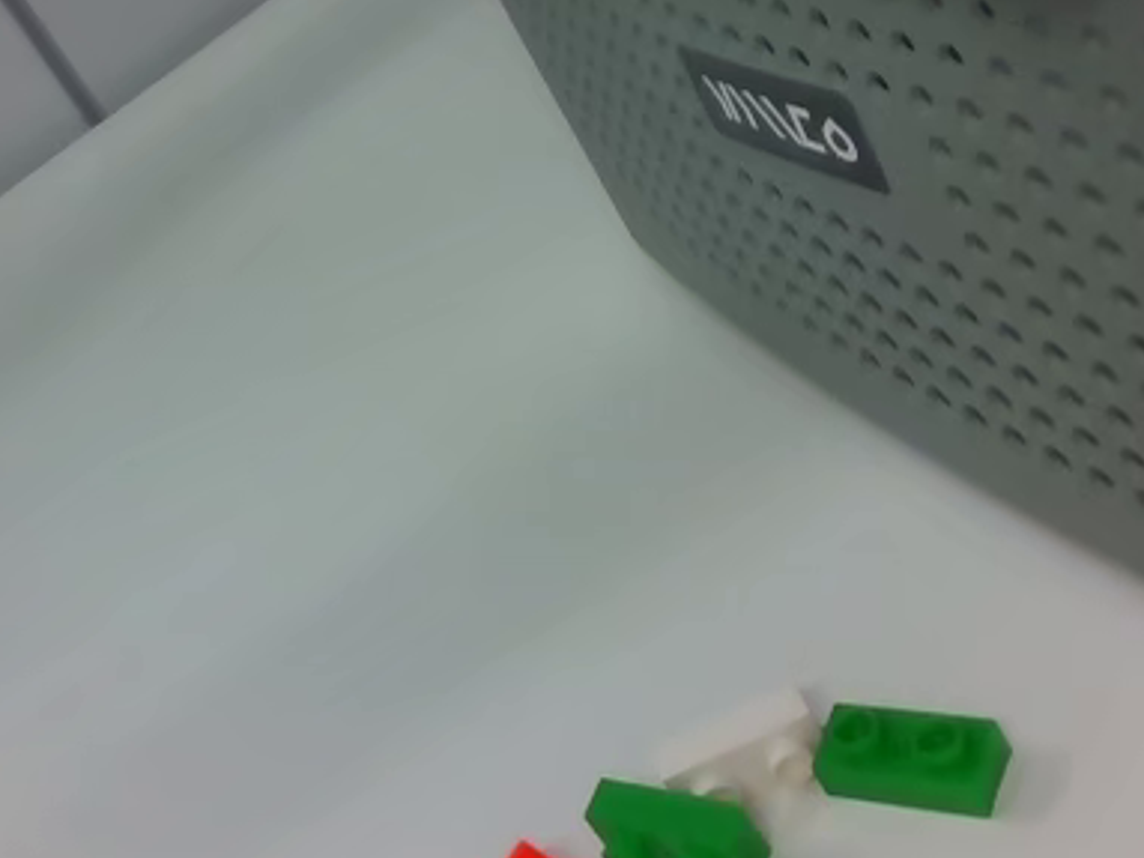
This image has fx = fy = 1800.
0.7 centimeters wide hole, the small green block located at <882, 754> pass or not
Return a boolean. False
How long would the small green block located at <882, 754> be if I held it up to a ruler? 3.3 centimeters
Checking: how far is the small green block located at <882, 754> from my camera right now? 33.7 centimeters
